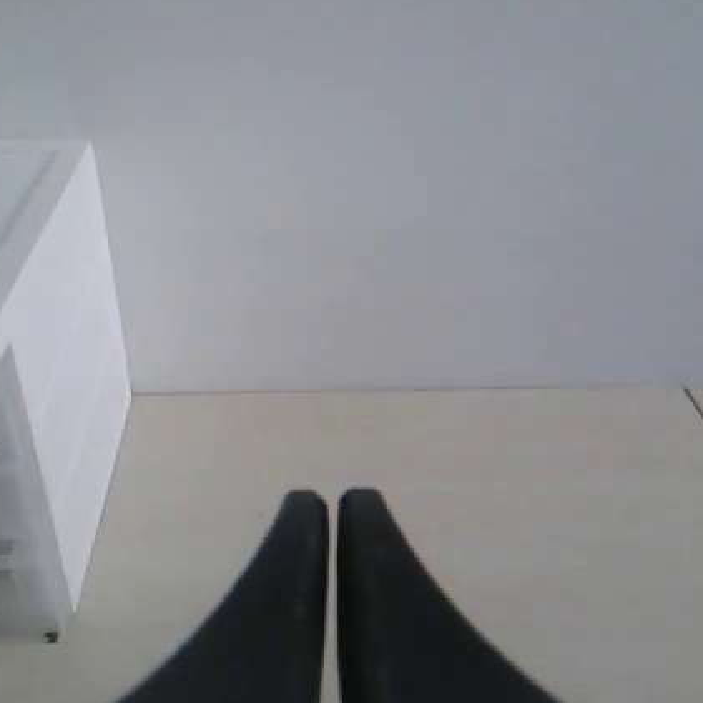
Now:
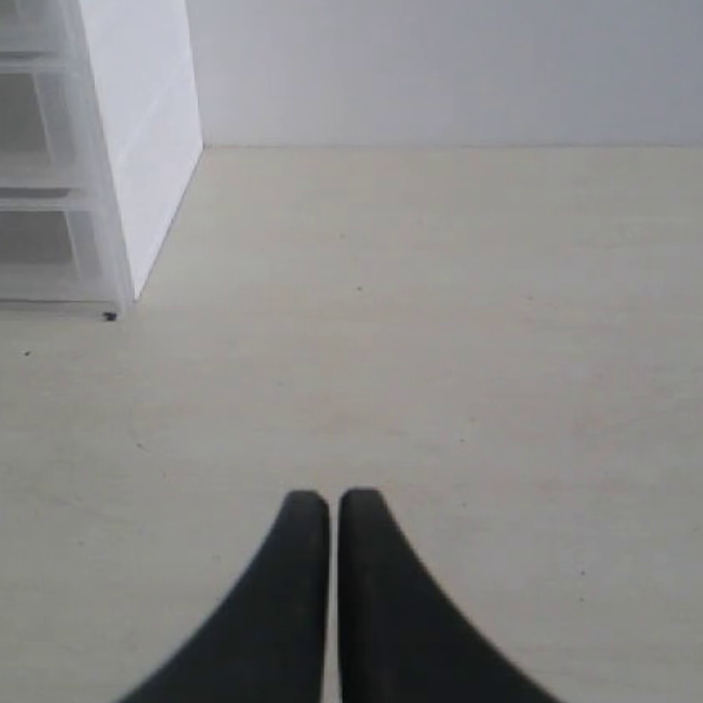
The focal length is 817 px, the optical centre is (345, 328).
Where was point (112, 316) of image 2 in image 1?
[53, 637]
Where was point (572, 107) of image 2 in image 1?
[463, 359]
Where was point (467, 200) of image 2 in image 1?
[374, 461]
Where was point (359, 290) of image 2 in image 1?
hidden
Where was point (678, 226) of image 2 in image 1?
[555, 493]
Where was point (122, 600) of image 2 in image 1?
out of view
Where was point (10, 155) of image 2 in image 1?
out of view
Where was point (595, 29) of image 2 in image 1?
[479, 302]
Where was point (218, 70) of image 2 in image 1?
[144, 336]
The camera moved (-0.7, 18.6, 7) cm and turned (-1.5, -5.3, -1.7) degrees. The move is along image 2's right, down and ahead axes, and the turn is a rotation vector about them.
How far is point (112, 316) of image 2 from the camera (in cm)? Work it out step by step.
In image 1: (53, 637)
Lens distortion: small
Without the rotation = (53, 637) rotated by (1.5, 5.3, 1.7) degrees = (130, 597)
Disparity in y = 597 - 316 = 281 px
Pixels from centre = 597 - 328 = 269 px
Depth = (focal length · move down - pixels from centre · move ahead) / disparity = (817 · 18.6 - 269 · 7) / 281 = (15196.2 - 1883) / 281 = 13313.2 / 281 = 47.4 cm
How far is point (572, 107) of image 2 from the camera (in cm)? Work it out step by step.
In image 1: (463, 359)
Lens distortion: small
Without the rotation = (463, 359) rotated by (1.5, 5.3, 1.7) degrees = (541, 343)
Disparity in y = 343 - 107 = 236 px
Pixels from centre = 343 - 328 = 15 px
Depth = (focal length · move down - pixels from centre · move ahead) / disparity = (817 · 18.6 - 15 · 7) / 236 = (15196.2 - 105) / 236 = 15091.2 / 236 = 63.9 cm
